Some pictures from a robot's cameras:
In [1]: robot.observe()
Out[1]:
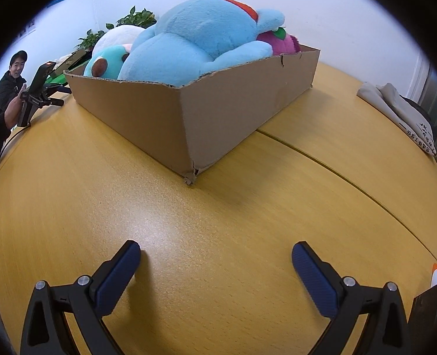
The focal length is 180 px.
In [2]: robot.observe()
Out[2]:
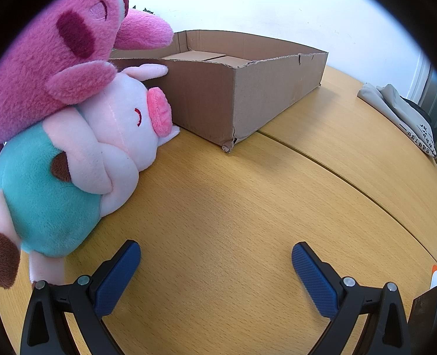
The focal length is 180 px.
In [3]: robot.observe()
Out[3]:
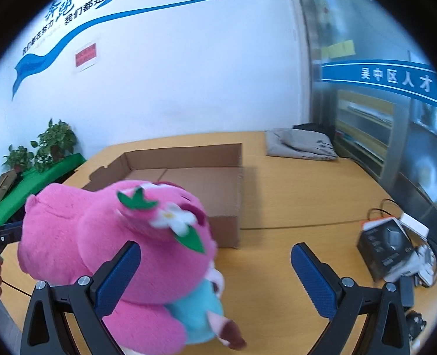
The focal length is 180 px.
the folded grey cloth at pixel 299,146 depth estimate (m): 0.667
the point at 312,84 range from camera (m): 0.833
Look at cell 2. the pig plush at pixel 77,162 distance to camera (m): 0.074
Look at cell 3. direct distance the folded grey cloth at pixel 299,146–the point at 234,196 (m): 0.392
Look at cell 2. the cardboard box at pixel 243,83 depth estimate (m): 0.120
